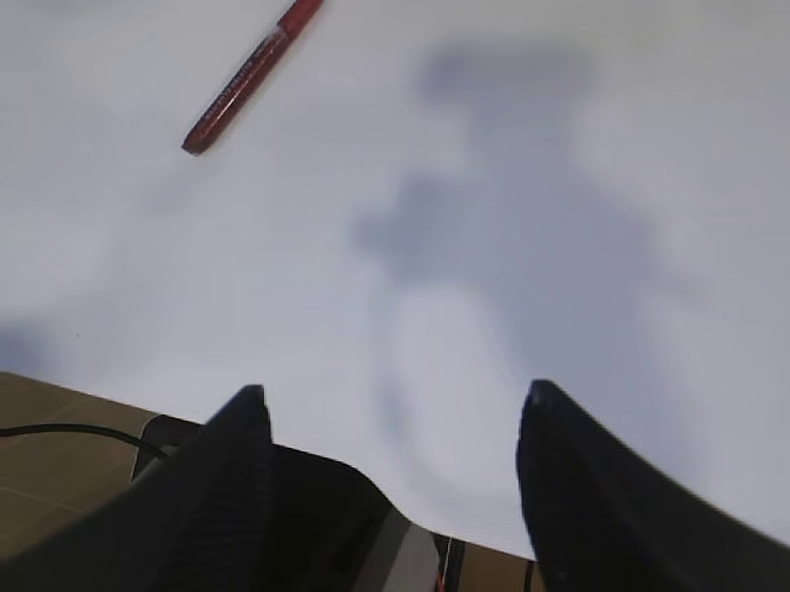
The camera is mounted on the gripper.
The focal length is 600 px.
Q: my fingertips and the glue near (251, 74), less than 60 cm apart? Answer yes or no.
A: yes
